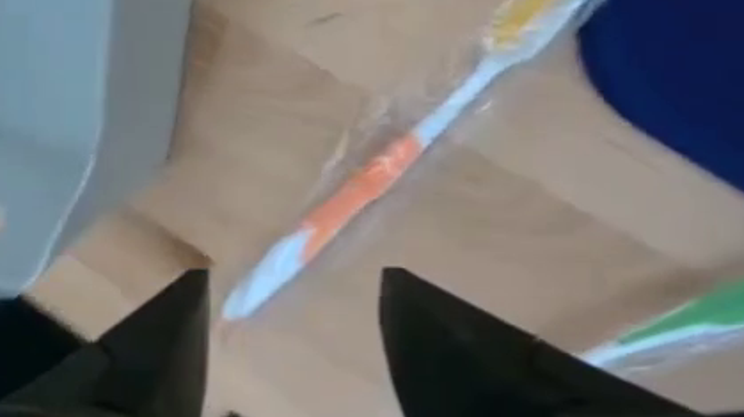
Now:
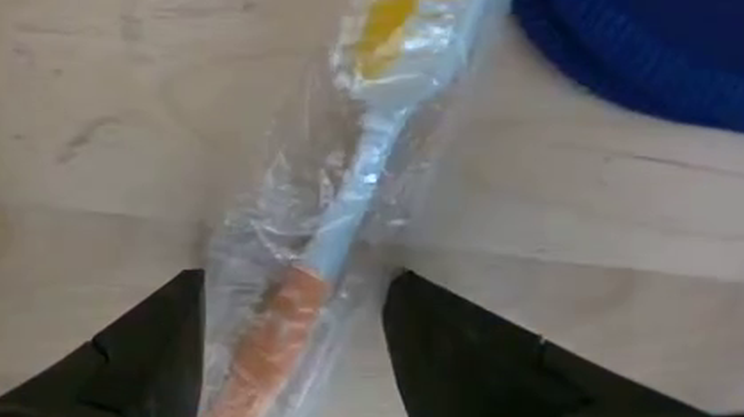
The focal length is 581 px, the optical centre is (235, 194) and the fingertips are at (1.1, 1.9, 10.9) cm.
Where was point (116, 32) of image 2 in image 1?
out of view
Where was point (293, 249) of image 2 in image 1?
[408, 121]
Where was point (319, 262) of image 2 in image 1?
[420, 134]
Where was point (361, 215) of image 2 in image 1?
[451, 116]
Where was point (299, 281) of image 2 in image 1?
[405, 142]
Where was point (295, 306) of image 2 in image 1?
[399, 155]
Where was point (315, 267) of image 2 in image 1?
[417, 137]
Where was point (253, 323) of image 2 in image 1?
[369, 159]
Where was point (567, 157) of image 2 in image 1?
[573, 128]
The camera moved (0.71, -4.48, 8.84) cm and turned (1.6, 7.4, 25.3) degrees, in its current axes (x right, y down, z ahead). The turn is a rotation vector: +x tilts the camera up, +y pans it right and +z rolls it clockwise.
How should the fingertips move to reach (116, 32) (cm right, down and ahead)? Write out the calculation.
Same point in image 1: out of view, so can't triangulate
Depth: about 9.4 cm
Right of the camera = (x - centre x) * depth / focal length = (116 - 235) * 9.4 / 581 = -1.9 cm
Down from the camera = (y - centre y) * depth / focal length = (32 - 194) * 9.4 / 581 = -2.6 cm
From the fingertips = (right, down, depth) - fingertips = (-1.9, -2.6, 9.4) - (1.1, 1.9, 10.9) = (-3.0, -4.5, -1.5) cm
Between the fingers? no
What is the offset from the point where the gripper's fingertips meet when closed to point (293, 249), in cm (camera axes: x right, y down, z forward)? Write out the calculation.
Same point in image 1: (408, 121)
Lens distortion: small
Without the rotation = (408, 121) rotated by (-1.6, -7.4, -25.3) degrees = (288, 90)
Shift in y = 90 - 249 = -159 px
Pixels from centre = 90 - 194 = -104 px
Depth = (focal length * move down - pixels from centre * move ahead) / shift = (581 * (-4.48) - (-104) * 8.84) / (-159) = (-2602.88 - (-919.36)) / (-159) = -1683.52 / (-159) = 10.6 cm
Right of the camera = (x - centre x) * depth / focal length = (293 - 235) * 10.6 / 581 = 1.1 cm
Down from the camera = (y - centre y) * depth / focal length = (249 - 194) * 10.6 / 581 = 1.0 cm
From the fingertips = (right, down, depth) - fingertips = (1.1, 1.0, 10.6) - (1.1, 1.9, 10.9) = (0.0, -0.9, -0.3) cm
Between the fingers? yes
